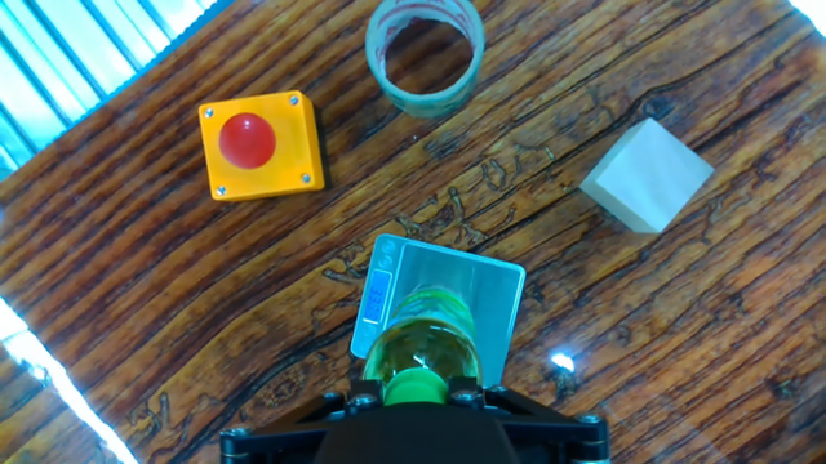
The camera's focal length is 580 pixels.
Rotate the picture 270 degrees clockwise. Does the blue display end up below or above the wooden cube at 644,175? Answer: Below.
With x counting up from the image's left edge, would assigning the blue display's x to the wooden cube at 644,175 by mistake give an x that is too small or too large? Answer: Too small.
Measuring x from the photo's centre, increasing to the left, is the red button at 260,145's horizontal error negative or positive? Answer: Positive.
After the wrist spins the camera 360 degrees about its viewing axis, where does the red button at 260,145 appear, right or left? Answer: Left.
